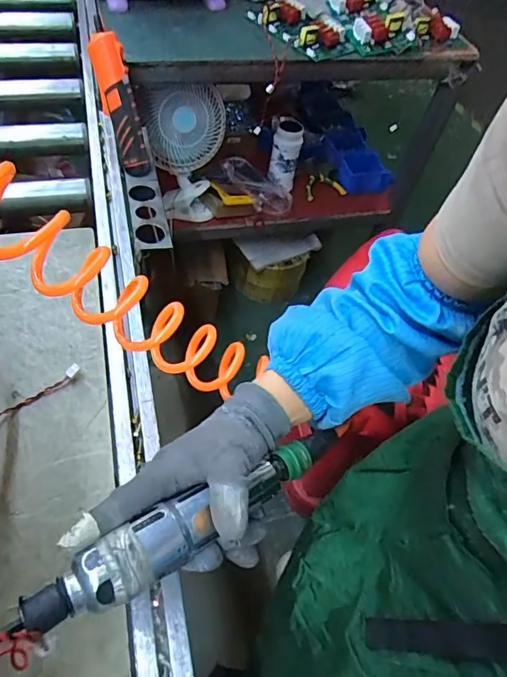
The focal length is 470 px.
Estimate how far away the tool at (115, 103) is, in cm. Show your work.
Opposite edges: (100, 30), (137, 177)
Physical size across the view ≈ 22.4 cm
Size in pixels = √((137 − 100)² + (177 − 30)²) = 152 px
Depth = focal length × physical size ÷ size in pixels = 470 × 22.4 ÷ 152 = 69.3 cm
